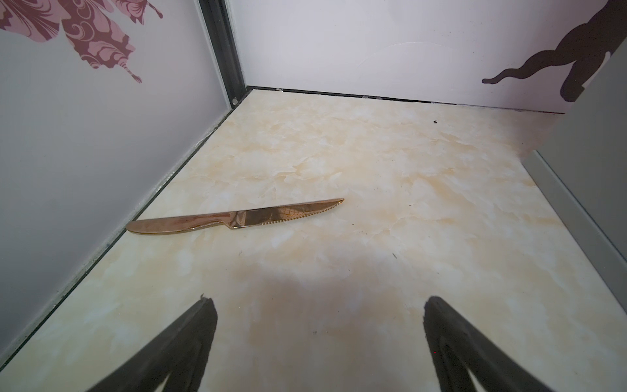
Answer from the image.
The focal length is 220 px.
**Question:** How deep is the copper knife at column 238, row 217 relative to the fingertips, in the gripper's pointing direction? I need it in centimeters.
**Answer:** 12.6cm

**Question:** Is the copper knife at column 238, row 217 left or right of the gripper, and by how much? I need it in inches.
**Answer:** left: 3.1in

